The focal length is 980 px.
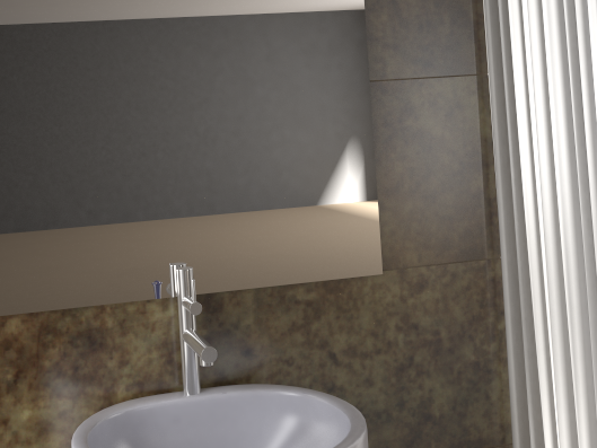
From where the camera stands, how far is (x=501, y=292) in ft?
6.50

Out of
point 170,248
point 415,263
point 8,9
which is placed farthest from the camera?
point 415,263

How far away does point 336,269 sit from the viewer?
1.85 m

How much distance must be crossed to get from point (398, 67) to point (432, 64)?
0.23 feet

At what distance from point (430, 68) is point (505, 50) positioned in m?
0.15

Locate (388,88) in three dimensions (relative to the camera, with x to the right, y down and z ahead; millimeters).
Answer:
(171, -258, 1863)

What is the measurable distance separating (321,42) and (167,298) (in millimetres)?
546

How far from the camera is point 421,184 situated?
1904mm

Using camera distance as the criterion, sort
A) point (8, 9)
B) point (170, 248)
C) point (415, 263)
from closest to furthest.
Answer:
1. point (8, 9)
2. point (170, 248)
3. point (415, 263)

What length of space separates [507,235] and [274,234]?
453mm

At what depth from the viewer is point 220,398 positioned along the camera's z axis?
1.75 m

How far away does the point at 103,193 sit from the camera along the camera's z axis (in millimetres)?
1697

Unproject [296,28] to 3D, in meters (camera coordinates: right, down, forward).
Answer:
(0.00, -0.36, 1.78)

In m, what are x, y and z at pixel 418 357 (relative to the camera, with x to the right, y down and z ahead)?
(0.22, 0.25, 1.94)

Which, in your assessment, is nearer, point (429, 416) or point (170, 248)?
point (170, 248)

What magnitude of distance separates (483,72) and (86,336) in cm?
90

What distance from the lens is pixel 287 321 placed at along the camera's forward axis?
6.05 ft

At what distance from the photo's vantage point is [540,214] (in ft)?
6.50

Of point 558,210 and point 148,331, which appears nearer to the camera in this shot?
point 148,331

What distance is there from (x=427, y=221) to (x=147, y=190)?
1.80 feet

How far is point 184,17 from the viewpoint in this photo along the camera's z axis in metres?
1.71

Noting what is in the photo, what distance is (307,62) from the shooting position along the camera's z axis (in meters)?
1.80

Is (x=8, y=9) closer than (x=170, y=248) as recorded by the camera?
Yes
